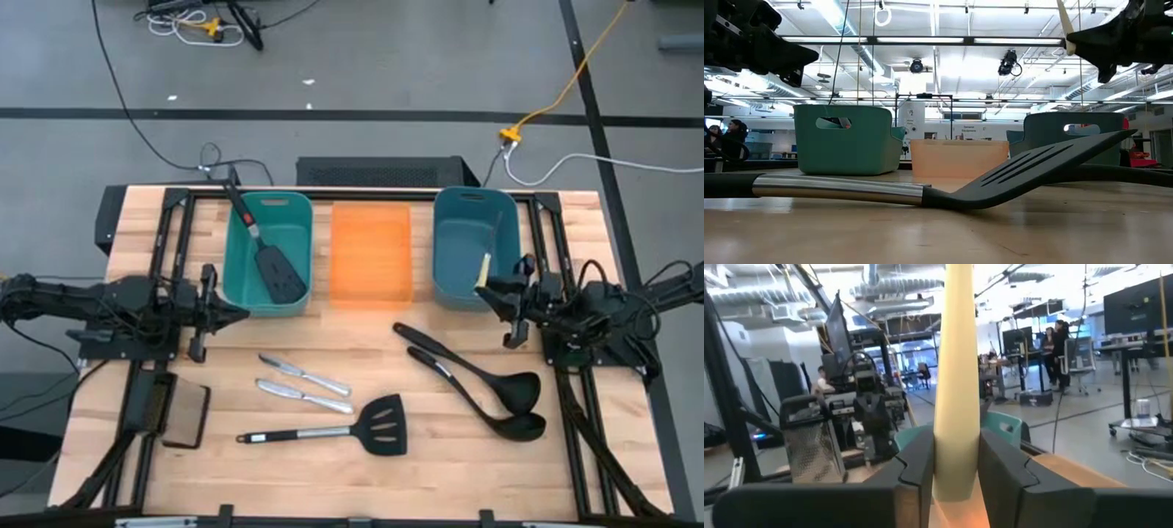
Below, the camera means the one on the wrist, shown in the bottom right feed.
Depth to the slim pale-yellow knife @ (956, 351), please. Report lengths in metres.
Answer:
About 0.102 m.
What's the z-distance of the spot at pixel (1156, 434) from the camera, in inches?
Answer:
About 82.3 in.
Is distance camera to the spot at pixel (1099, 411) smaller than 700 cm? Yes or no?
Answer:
Yes.
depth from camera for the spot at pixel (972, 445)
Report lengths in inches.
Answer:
About 3.8 in.
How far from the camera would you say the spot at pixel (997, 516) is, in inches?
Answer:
About 3.1 in.
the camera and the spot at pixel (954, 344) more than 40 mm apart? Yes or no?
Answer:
Yes.
